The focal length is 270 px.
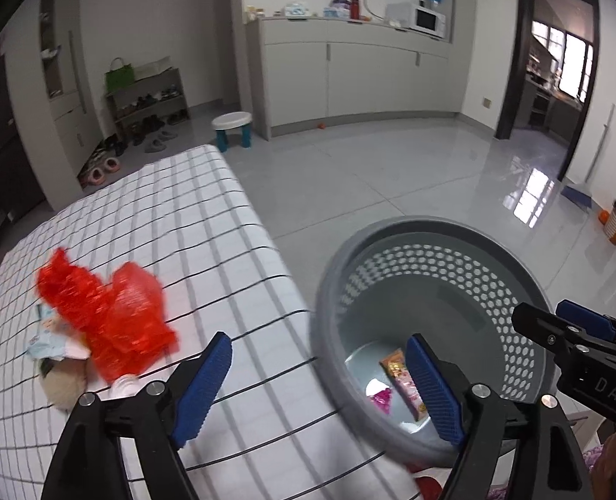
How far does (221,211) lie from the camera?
346 millimetres

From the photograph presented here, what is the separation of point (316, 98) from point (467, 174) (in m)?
1.074

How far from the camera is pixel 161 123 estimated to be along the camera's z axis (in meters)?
2.254

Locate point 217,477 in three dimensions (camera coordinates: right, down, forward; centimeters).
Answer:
(-7.0, 16.4, 13.0)

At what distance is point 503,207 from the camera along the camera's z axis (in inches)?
43.61

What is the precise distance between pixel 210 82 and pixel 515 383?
126.44 inches

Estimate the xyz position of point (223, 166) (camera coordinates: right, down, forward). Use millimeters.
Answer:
(-155, -154, 449)

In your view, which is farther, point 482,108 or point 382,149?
point 482,108

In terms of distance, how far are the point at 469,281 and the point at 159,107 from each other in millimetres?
3014

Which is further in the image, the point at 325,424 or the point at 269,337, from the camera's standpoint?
the point at 269,337

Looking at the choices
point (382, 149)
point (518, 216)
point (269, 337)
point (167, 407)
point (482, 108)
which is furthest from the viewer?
point (482, 108)

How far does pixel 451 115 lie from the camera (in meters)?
2.157

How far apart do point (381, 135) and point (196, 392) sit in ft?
6.207

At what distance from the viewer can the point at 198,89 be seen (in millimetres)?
2331

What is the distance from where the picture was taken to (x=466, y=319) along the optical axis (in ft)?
1.069

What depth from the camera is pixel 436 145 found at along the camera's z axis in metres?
1.610

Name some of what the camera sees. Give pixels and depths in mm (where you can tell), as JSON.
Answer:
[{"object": "glossy floor", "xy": [405, 172], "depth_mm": 1293}, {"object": "red plastic bag", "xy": [108, 318], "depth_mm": 165}, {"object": "window", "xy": [571, 65]}]

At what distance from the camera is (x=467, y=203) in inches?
43.97
